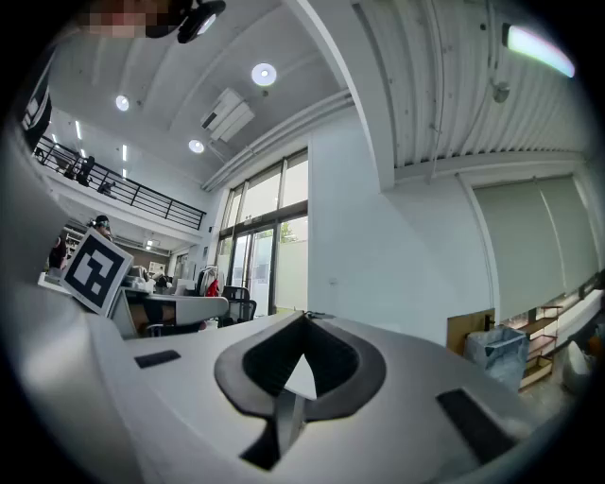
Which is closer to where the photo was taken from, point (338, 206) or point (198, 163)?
point (338, 206)
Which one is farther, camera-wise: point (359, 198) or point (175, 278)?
point (175, 278)
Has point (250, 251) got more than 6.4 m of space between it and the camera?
no
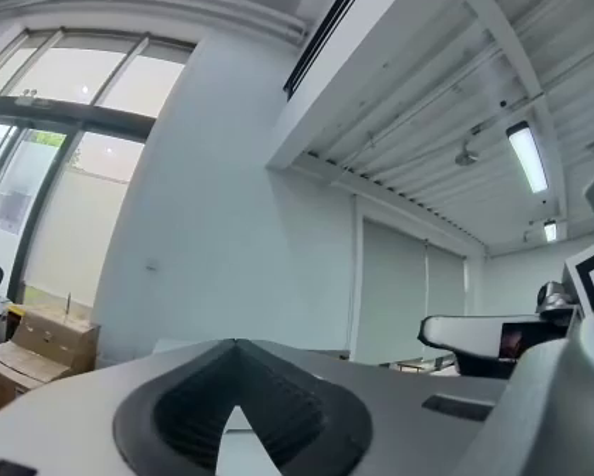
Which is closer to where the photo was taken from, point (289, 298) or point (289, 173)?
point (289, 298)
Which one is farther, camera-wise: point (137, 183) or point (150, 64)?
point (150, 64)
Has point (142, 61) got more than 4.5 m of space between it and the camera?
no
